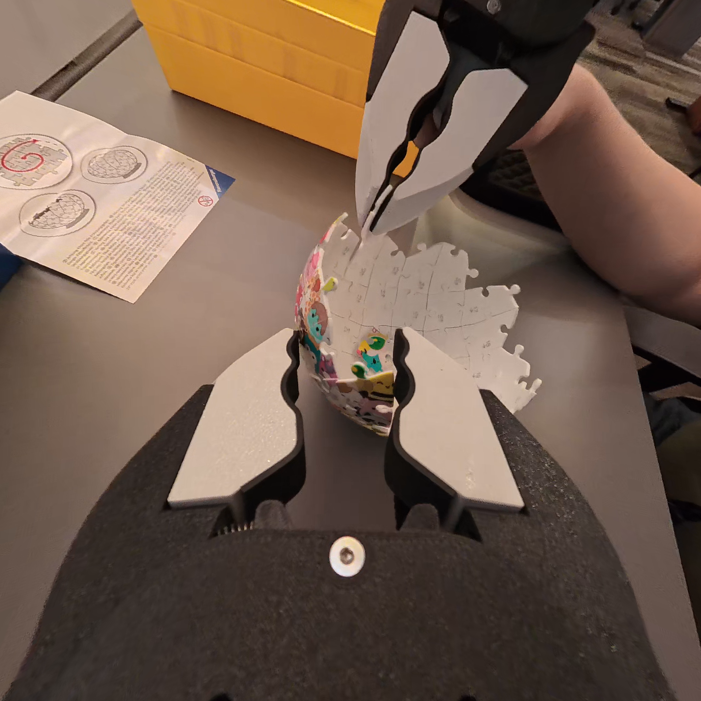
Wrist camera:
Operator: What distance is the spot at pixel column 268, row 401 from the camera at? Reply in plain English.
Robot: Looks like 86 millimeters.
Operator: Which is farther out, the spot at pixel column 578, row 257 or the spot at pixel column 76, row 164? Reply in plain English.
Robot: That's the spot at pixel column 578, row 257.
Operator: Given the spot at pixel column 74, row 272 and the spot at pixel column 557, row 177, return the one closer to the camera. Reply in plain English.
Robot: It's the spot at pixel column 74, row 272.
